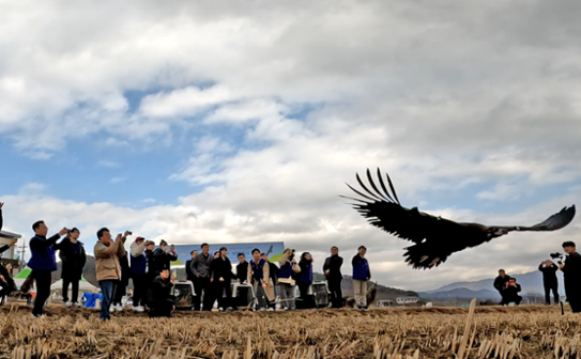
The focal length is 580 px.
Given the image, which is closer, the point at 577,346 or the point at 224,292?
the point at 577,346

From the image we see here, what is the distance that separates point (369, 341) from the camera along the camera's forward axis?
183 inches

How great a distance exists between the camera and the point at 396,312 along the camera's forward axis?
50.5 ft

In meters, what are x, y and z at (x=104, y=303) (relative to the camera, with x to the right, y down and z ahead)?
(-3.20, 2.15, 10.01)

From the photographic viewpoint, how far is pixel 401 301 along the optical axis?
860 inches

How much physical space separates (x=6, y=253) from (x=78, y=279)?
26.7 m

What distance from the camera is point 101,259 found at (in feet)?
34.1

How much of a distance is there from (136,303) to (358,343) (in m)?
10.7

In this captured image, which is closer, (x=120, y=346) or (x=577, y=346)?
(x=577, y=346)

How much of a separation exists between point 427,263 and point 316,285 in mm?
9895

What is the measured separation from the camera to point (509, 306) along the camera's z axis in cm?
1958

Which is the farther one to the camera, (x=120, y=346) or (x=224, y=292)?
(x=224, y=292)

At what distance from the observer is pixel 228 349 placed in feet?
14.3

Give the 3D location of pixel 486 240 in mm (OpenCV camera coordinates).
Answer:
(2883, 908, 8480)

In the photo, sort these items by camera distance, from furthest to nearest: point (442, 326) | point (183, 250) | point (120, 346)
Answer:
1. point (183, 250)
2. point (442, 326)
3. point (120, 346)

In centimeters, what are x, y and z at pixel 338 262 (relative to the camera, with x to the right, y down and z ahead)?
(142, 245, 1709)

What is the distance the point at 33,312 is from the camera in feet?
32.5

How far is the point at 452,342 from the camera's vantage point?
4113mm

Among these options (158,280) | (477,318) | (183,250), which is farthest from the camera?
(183,250)

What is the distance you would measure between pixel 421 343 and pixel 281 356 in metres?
1.50

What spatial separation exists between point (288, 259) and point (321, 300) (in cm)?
215

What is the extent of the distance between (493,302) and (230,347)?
69.1ft

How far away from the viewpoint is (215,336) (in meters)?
5.45
